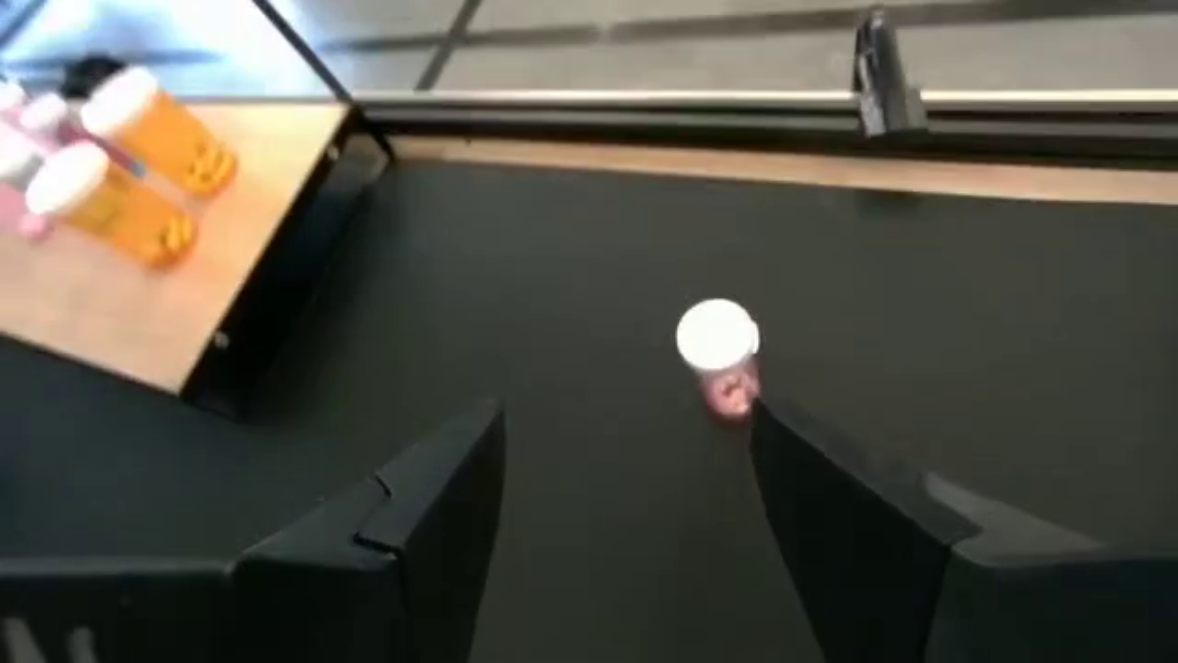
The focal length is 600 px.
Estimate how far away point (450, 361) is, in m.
0.321
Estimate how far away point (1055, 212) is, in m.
0.254
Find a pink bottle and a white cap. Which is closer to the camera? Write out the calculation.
Pink bottle: at (718, 334), depth ≈ 20.6 cm
White cap: at (120, 100), depth ≈ 33.8 cm
Comparison: 20.6 < 33.8
Closer: pink bottle
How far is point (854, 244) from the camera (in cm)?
27.7
